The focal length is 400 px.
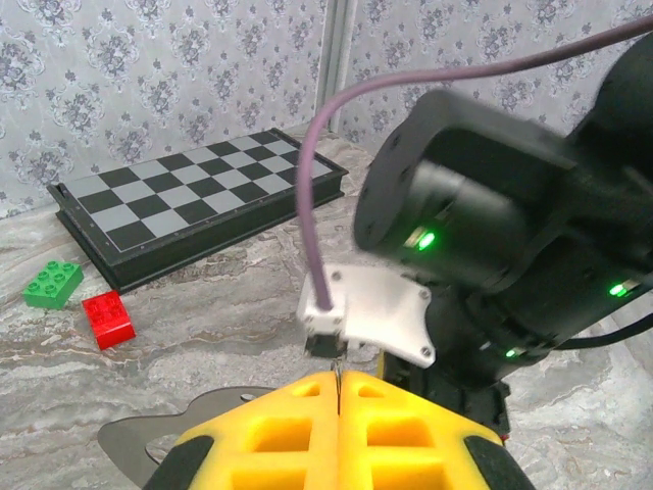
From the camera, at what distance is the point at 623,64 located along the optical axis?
15.5 cm

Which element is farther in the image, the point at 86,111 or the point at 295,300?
the point at 86,111

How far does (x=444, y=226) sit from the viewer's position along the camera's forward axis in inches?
5.68

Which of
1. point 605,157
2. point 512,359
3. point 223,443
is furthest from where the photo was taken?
point 512,359

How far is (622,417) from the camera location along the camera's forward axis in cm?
39.3

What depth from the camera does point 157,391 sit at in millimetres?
348

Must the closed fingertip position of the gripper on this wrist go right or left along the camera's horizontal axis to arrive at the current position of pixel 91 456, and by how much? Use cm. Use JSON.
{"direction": "left", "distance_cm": 18.4}

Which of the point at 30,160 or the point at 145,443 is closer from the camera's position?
the point at 145,443

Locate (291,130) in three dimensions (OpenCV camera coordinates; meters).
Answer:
(-0.083, -0.239, 0.828)

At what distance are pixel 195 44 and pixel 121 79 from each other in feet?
0.41

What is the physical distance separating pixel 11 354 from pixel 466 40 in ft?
2.42

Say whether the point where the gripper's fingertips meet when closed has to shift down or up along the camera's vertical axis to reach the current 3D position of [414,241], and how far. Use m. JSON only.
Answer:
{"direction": "up", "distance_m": 0.037}

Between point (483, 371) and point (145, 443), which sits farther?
point (145, 443)

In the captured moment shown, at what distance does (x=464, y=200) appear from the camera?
142 mm

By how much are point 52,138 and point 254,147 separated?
0.27m

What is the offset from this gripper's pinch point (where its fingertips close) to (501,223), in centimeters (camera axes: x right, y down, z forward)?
(6.1, -4.3, 5.4)

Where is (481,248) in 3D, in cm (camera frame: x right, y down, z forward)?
(5.6, 0.1, 15.0)

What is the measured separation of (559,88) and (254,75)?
1.637 feet

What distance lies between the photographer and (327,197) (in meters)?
0.61

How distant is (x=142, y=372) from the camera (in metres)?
0.36

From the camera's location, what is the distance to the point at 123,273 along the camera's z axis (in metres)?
0.42

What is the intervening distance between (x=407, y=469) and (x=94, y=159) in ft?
2.09

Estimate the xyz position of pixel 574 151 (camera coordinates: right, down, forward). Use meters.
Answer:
(0.092, -0.036, 0.150)

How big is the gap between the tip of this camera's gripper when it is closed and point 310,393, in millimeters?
14

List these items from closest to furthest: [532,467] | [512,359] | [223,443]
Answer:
[223,443] < [512,359] < [532,467]

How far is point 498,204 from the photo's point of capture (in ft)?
0.48

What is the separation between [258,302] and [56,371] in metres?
0.19
